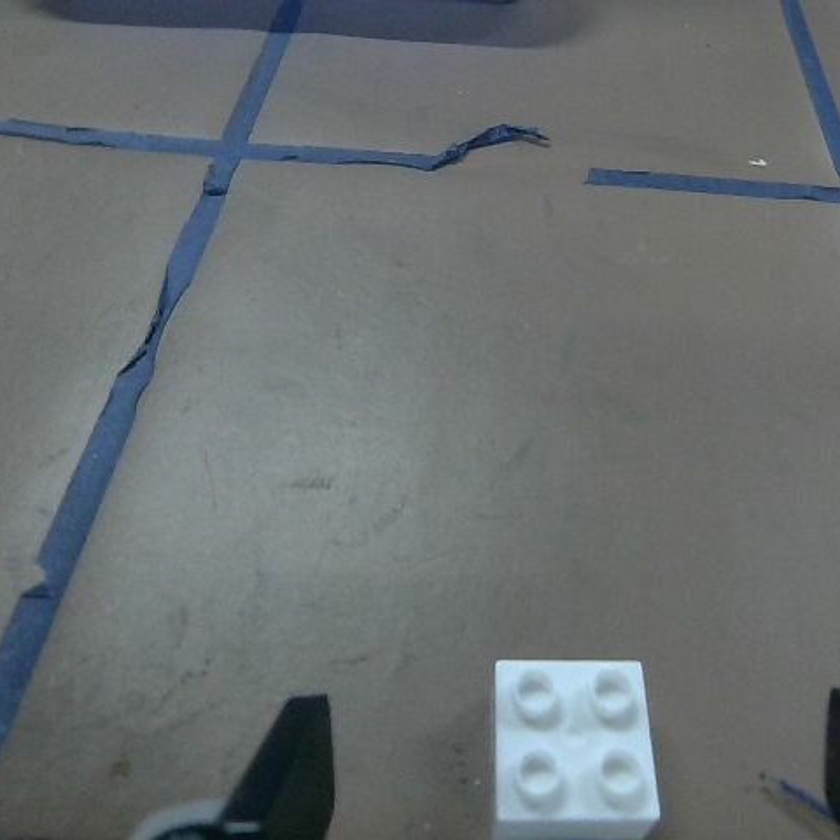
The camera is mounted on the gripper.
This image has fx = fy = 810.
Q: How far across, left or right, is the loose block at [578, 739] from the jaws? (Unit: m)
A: 0.001 meters right
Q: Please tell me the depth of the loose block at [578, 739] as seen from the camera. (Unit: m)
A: approximately 0.164 meters
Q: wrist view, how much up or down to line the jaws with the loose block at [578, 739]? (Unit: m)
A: 0.006 meters down
